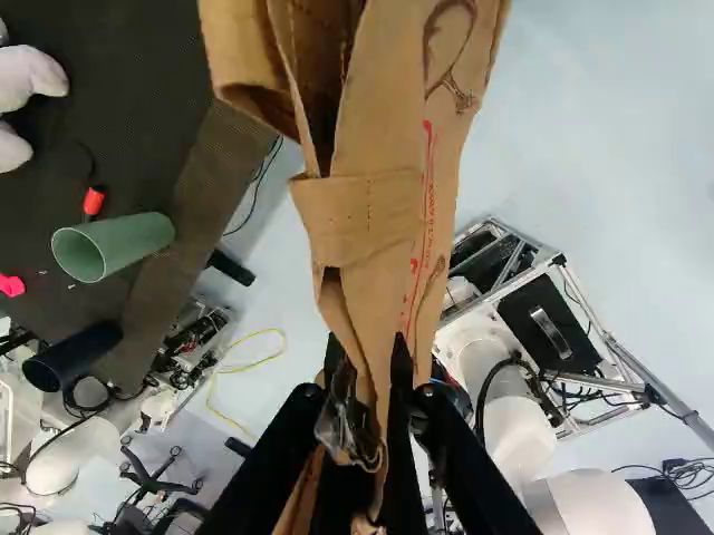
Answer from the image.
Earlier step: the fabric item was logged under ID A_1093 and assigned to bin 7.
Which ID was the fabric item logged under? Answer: The fabric item was logged under ID A_1093.
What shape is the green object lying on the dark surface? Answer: A hollow, slightly tapered cylinder
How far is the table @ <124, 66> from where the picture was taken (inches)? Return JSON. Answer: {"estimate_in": 17.1}
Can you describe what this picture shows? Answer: A black gripper holds a piece of tan fabric with red printing above a pale floor, with a dark work surface holding a green cup on the left and robotic equipment around it.
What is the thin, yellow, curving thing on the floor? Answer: A cable or cord
